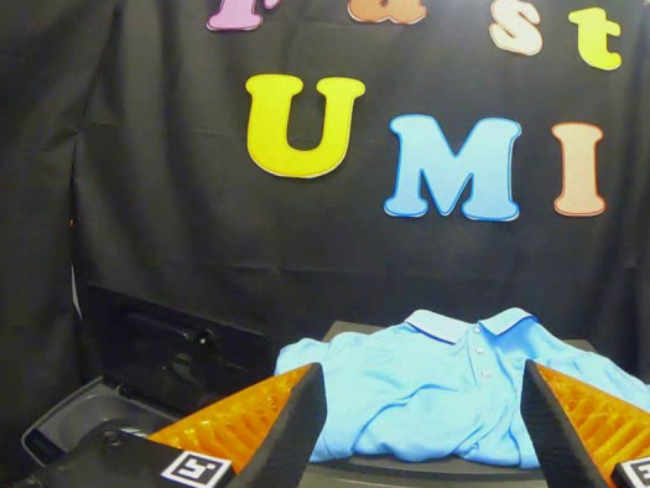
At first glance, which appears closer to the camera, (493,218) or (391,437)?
(391,437)

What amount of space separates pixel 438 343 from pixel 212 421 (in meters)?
0.41

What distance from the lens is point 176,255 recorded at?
1.08 metres

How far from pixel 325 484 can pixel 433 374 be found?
0.577 ft

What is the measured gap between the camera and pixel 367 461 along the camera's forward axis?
0.29 meters

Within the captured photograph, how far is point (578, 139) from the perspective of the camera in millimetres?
927

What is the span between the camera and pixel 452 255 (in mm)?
1025

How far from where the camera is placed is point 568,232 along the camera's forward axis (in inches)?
37.97

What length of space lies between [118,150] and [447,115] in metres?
0.91

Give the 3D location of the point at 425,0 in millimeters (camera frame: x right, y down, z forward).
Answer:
(245, -818, 964)

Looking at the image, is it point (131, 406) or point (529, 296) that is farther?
point (529, 296)

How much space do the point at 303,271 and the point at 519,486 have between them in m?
0.88

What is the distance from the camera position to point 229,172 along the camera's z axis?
1.07 m

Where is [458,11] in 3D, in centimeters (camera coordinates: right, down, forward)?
(34.5, -77.8, 95.1)

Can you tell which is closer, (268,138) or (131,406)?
(131,406)

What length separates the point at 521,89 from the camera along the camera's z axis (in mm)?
951

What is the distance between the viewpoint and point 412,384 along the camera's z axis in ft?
1.21

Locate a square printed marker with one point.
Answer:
(197,468)
